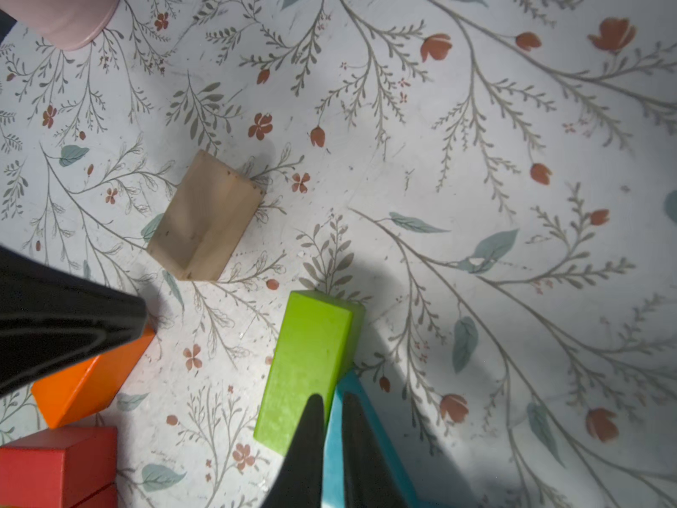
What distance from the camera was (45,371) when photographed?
92 mm

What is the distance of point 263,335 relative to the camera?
157 mm

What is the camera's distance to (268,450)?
5.85 inches

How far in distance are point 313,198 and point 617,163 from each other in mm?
137

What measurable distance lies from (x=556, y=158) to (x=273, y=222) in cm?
14.1

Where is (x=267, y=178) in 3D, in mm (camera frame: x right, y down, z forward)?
(-42, -42, 168)

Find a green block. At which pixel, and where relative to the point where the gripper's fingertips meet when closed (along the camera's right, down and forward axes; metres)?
(309, 361), offset (-0.011, -0.008, 0.021)

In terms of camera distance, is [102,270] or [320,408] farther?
[102,270]

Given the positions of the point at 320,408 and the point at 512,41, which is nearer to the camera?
the point at 320,408

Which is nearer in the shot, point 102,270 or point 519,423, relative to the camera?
point 519,423

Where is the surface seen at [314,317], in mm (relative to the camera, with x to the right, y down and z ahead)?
(-10, 24, 119)

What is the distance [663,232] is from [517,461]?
103 millimetres

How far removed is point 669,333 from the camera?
0.111 metres

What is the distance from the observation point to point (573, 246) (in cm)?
12.2

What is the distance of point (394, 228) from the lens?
0.472 feet

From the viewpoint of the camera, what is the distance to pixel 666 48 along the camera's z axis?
0.399 ft

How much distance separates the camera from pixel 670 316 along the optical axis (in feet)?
0.366

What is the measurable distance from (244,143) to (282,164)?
0.032m
